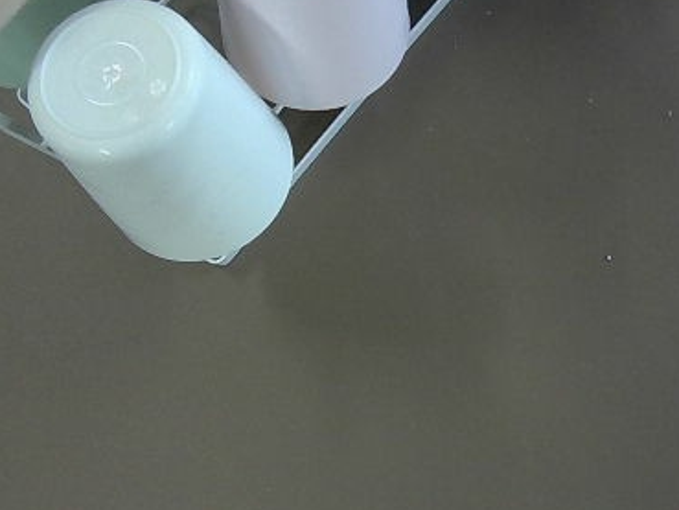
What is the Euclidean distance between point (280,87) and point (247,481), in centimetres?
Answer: 19.3 centimetres or so.
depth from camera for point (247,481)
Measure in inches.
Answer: I'd estimate 16.3 inches.
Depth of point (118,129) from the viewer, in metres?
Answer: Roughly 0.266 metres.
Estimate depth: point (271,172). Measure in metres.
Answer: 0.319 metres.
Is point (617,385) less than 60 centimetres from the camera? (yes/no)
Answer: yes
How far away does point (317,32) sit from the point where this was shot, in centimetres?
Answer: Roughly 29.7 centimetres from the viewpoint.
